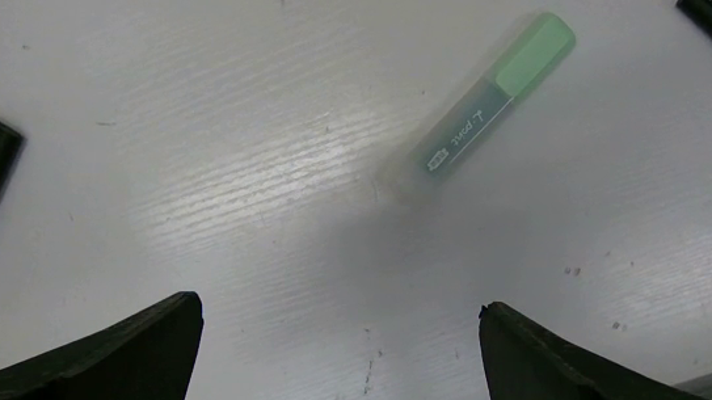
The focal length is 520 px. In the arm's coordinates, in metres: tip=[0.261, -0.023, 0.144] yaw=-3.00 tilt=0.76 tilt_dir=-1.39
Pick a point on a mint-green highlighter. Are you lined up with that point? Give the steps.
Mint-green highlighter: at (546, 42)
Where the gripper would land if lowered vertically: (356, 251)
Offset right in the picture: about 0.093 m
Offset up in the picture: about 0.107 m
Picture right, in the arm's axes = (cos(yaw), sin(yaw)) = (cos(-3.00), sin(-3.00)) = (-0.990, -0.141)
Picture up, in the arm's axes = (-sin(yaw), cos(yaw)) = (0.141, -0.990)
Move = offset right * picture right + offset up * picture up = 0.093 * (-0.990, -0.141) + 0.107 * (0.141, -0.990) = (-0.077, -0.119) m
Goal = tip + move = (0.261, -0.023) + (-0.077, -0.119) = (0.184, -0.142) m
Distance to move = sqrt((-0.077)^2 + (-0.119)^2) = 0.142 m
Lined up (within 0.02 m)? 0.142 >= 0.02, so no
